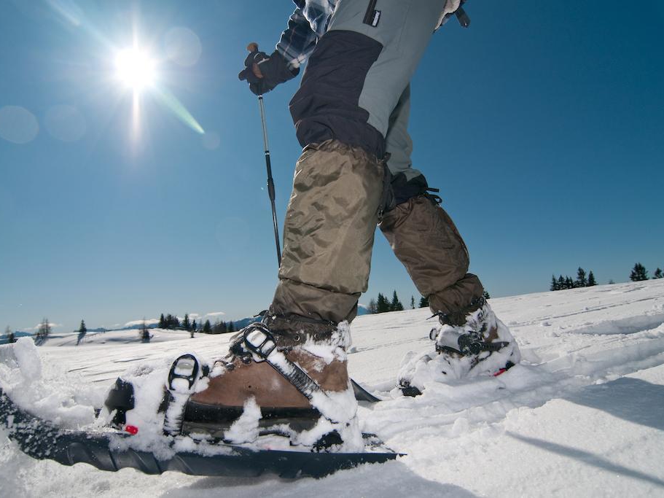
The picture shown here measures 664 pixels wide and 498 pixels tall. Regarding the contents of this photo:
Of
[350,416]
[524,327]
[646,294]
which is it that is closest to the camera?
[350,416]

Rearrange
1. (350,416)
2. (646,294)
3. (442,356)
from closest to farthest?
(350,416)
(442,356)
(646,294)

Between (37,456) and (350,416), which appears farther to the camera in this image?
(350,416)

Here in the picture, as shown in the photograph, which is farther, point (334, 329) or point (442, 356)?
point (442, 356)

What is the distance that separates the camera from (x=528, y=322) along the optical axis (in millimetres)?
2677

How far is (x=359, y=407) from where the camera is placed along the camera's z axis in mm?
1069

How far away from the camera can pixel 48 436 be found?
55 cm

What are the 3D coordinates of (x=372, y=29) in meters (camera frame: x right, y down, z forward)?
(0.10, -0.58, 0.86)

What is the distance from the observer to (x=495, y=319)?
4.61ft

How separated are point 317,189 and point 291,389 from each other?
46 cm

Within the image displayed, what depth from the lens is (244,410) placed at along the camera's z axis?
0.68 meters

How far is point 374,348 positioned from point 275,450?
181cm

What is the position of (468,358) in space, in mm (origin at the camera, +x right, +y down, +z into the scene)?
(544, 439, 1327)

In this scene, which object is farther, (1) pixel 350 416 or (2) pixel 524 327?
(2) pixel 524 327

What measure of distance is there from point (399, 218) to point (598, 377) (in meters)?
0.86

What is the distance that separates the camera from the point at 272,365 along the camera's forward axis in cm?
72

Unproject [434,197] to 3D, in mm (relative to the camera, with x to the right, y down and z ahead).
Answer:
(464, -233, 1506)

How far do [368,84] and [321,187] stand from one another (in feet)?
1.04

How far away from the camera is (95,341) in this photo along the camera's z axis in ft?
71.5

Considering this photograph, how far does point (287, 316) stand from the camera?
0.77m

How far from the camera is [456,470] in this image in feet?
1.99

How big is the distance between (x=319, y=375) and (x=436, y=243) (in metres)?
0.88

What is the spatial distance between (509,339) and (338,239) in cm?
99
